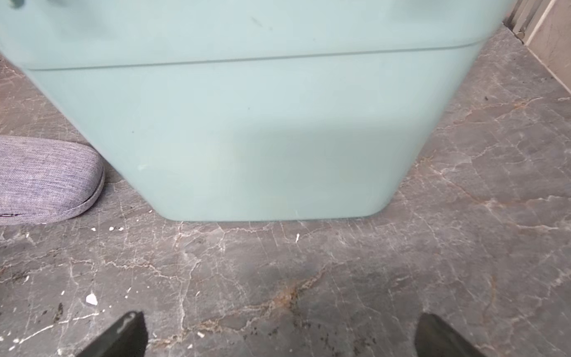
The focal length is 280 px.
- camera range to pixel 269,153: 12.8 cm
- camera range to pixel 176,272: 17.9 cm
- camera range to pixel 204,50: 8.5 cm
